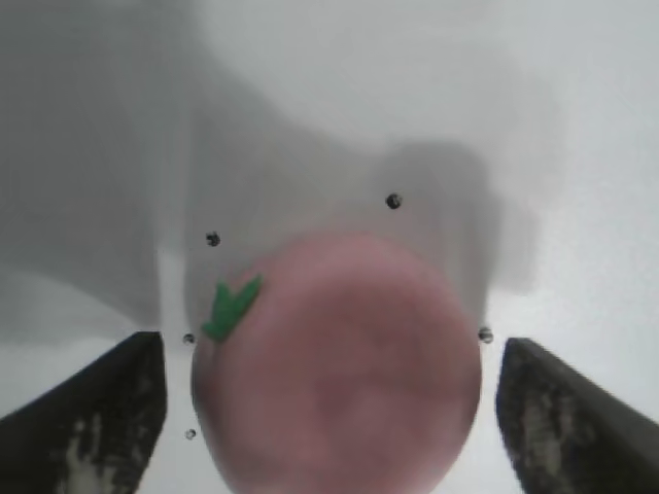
Can you tell how far the surface at (x=106, y=307) is from the camera?
A. 14.6 centimetres B. 8.6 centimetres C. 24.8 centimetres D. 5.1 centimetres
=> A.
is the surface at (x=427, y=424) more distant from the lens than the surface at (x=320, y=103)
A. No B. Yes
=> A.
Which lies at a shorter distance from the camera: the surface at (x=141, y=185) or the surface at (x=521, y=394)?
A. the surface at (x=141, y=185) B. the surface at (x=521, y=394)
=> B.
Tell me how far into the scene the surface at (x=362, y=242) sits, measured from the camera.
A. 5.2 centimetres B. 18.7 centimetres C. 7.9 centimetres D. 12.2 centimetres
=> D.
Depth of the surface at (x=499, y=138) from the viewer?
A. 29.7 centimetres B. 13.6 centimetres
=> B.
Between the surface at (x=499, y=138) and the surface at (x=521, y=394), how far is it?
A. 6.4 centimetres B. 13.8 centimetres C. 2.9 centimetres
=> A.
